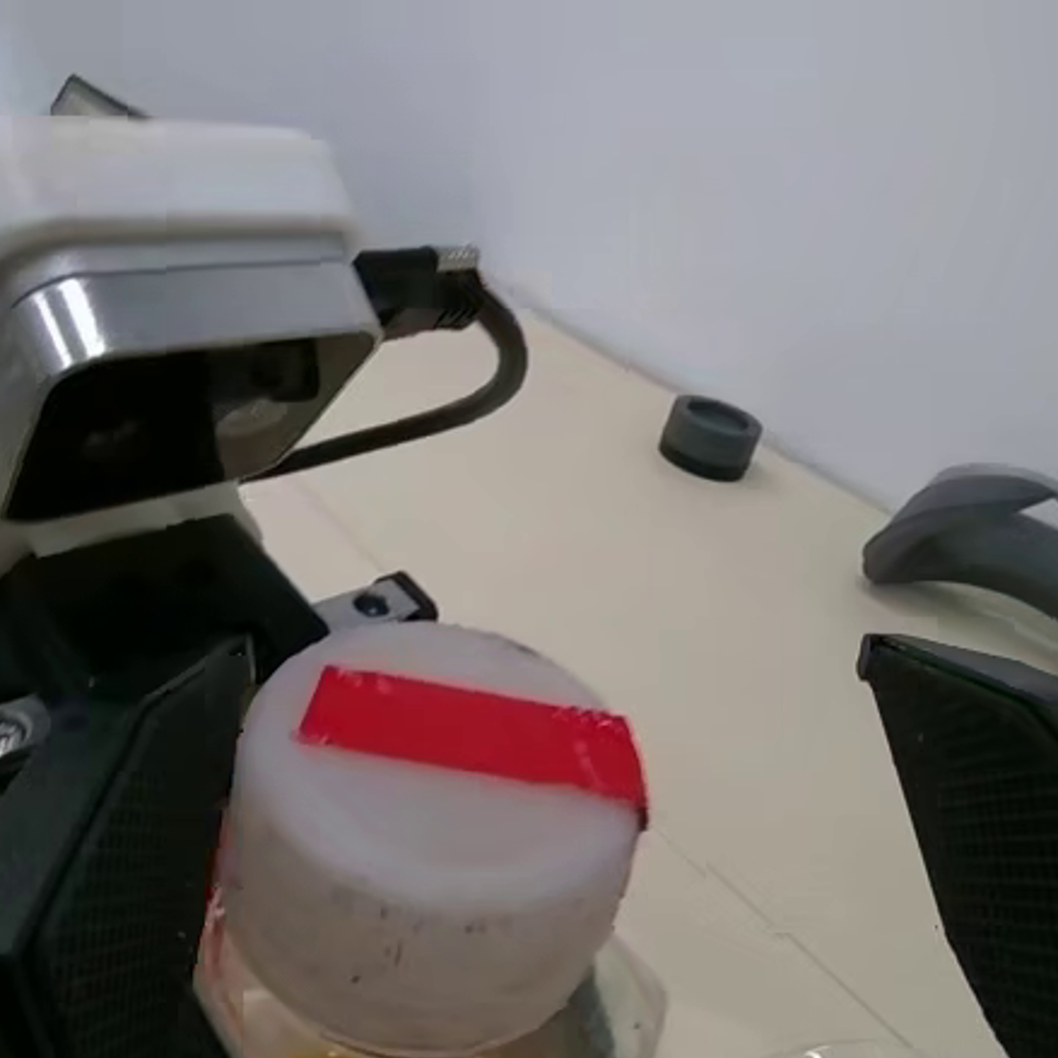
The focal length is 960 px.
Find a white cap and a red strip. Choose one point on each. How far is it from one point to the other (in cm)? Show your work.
White cap: at (418, 904), depth: about 8.4 cm
Red strip: at (391, 716), depth: about 9.8 cm
Offset in the image plane: about 1.5 cm
Depth offset = 9.8 - 8.4 = 1.4 cm
Total distance = sqrt(offset in the image plane^2 + depth offset^2) = sqrt(1.5^2 + 1.4^2) = 2.1 cm
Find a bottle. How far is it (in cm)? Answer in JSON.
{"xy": [418, 986], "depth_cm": 8.7}
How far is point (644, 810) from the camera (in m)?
0.10
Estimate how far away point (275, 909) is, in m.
0.09
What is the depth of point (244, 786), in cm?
9.3
